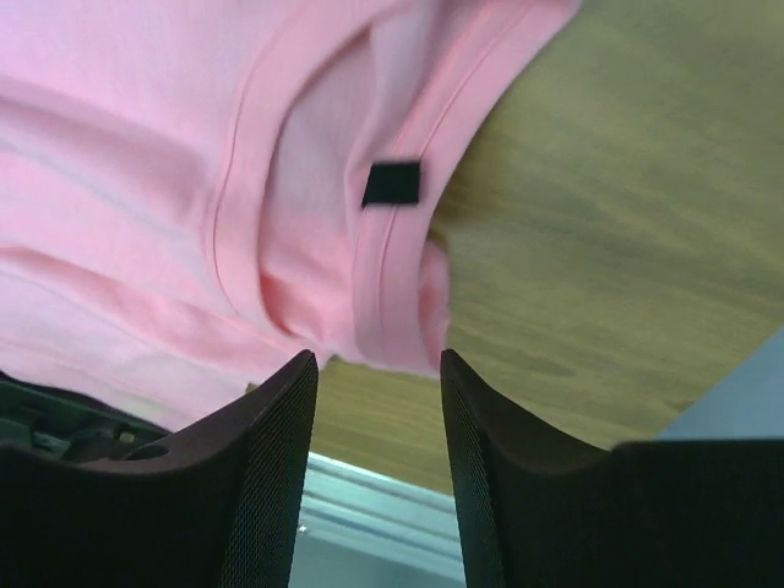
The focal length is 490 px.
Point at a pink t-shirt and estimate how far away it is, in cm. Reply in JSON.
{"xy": [191, 143], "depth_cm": 17.4}
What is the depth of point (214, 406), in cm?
26.0
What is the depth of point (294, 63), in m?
0.154
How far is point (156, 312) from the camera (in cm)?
22.3
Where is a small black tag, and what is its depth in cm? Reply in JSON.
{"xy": [393, 180], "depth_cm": 17.1}
